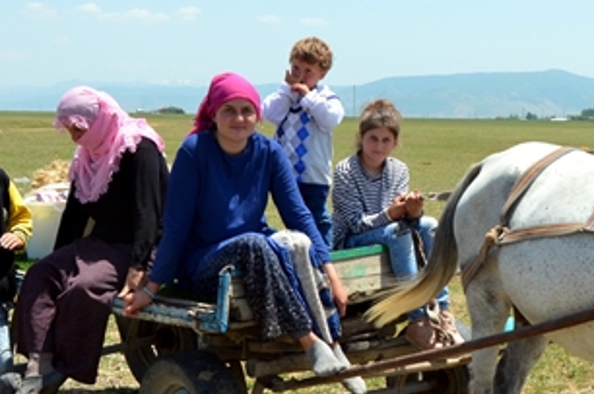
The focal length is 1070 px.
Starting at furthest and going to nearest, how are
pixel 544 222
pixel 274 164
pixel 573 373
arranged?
pixel 573 373, pixel 274 164, pixel 544 222

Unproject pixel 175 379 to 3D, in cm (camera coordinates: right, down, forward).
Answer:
(-68, 103, 610)

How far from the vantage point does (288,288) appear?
5734mm

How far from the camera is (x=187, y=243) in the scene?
618 centimetres

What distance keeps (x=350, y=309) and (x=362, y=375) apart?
82cm

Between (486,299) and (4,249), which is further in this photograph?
(4,249)

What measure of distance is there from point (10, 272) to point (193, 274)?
159cm

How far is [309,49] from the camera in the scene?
22.9 feet

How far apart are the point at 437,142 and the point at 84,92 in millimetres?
58311

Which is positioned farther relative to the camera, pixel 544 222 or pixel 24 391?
pixel 24 391

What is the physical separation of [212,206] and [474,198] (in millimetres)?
1469

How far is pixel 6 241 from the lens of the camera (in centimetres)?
693

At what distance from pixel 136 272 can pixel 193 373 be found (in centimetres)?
73

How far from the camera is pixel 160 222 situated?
671 cm

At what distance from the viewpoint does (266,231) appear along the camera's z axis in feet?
20.4

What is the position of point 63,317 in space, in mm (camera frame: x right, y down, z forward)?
(-1344, 699, 6352)

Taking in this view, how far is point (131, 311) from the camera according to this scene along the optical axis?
6142mm

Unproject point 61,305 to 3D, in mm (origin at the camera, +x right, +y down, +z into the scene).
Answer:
(-1356, 632, 6358)

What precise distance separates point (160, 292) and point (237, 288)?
67cm

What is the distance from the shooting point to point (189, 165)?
19.6 ft

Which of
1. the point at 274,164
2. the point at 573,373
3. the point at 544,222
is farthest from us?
the point at 573,373

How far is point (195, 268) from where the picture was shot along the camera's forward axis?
6.05m

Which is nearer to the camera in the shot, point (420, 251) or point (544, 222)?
point (544, 222)
